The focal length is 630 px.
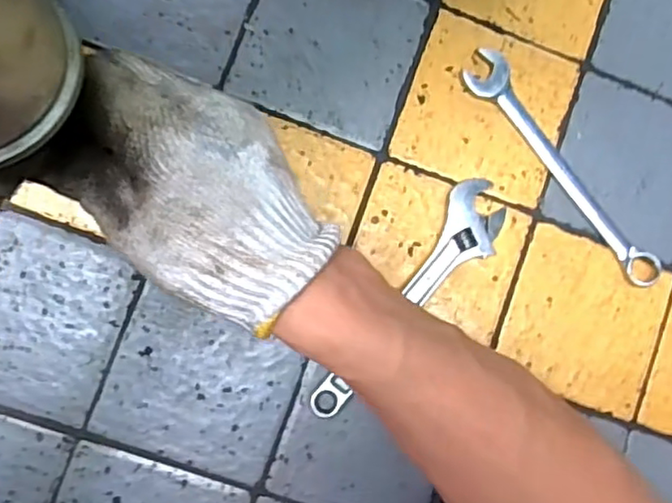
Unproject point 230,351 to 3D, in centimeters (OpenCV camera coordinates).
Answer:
(-9.0, 8.6, 54.8)

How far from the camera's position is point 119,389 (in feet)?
1.78

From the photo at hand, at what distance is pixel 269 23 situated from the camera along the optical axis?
0.56 meters

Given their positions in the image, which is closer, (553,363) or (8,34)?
(8,34)

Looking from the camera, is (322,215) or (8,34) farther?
(322,215)

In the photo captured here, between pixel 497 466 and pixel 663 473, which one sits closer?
pixel 497 466

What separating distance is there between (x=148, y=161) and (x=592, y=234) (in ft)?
1.45

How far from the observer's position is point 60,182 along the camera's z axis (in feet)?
0.93

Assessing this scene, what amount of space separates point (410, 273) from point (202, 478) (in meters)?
0.25

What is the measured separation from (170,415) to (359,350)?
312 mm

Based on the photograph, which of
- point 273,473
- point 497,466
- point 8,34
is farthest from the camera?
point 273,473

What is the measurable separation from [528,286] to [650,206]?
0.462ft

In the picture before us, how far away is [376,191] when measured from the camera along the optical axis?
56.5 centimetres

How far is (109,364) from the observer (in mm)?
543

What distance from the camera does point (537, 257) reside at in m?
0.57

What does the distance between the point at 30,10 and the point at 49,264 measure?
399 millimetres

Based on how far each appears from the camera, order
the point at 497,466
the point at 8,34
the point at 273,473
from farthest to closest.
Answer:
the point at 273,473 > the point at 497,466 > the point at 8,34

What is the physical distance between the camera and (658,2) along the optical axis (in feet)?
1.92

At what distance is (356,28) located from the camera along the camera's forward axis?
57.1 cm

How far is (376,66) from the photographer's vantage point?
22.45 inches

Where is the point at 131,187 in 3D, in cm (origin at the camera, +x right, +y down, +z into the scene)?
(-8.6, -2.7, 27.4)

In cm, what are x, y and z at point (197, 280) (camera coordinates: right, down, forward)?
(-5.8, 1.2, 27.1)

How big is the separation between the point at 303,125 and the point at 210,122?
1.008ft
